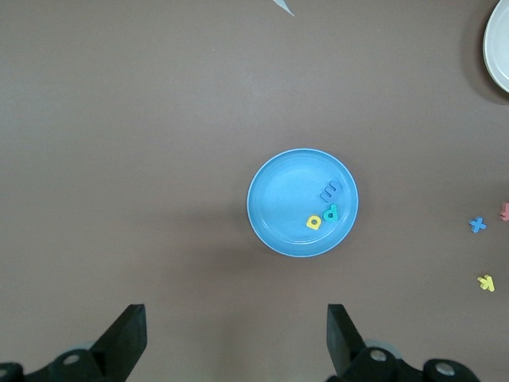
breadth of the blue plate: 7.7 inches.
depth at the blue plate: 22.0 inches.
